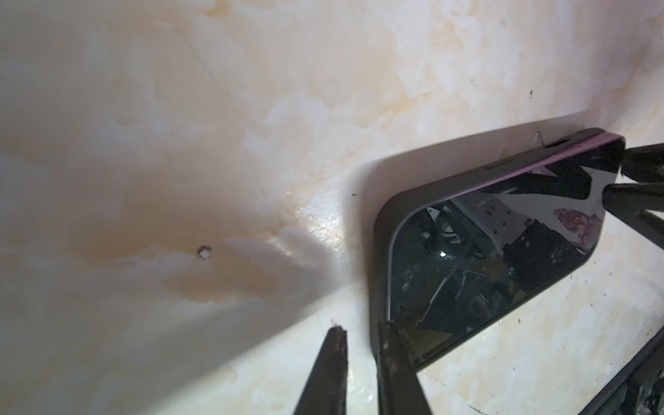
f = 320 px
Input: Range to point (149, 12)?
Options: 67 mm | 121 mm
Output: 67 mm
Input: Which one is closer to the lens, point (195, 241) or point (610, 152), in this image?
Options: point (610, 152) | point (195, 241)
Output: point (195, 241)
Input: which is nearer, point (79, 258) or point (421, 262)
Options: point (79, 258) | point (421, 262)
Output: point (79, 258)
Input: Please tell me the depth of point (581, 47) as seen from the camera.
Options: 132 mm | 66 mm | 93 mm
Output: 132 mm
Input: what is distance of point (526, 163) to the camera
Options: 270 mm | 180 mm | 120 mm | 80 mm
Output: 120 mm
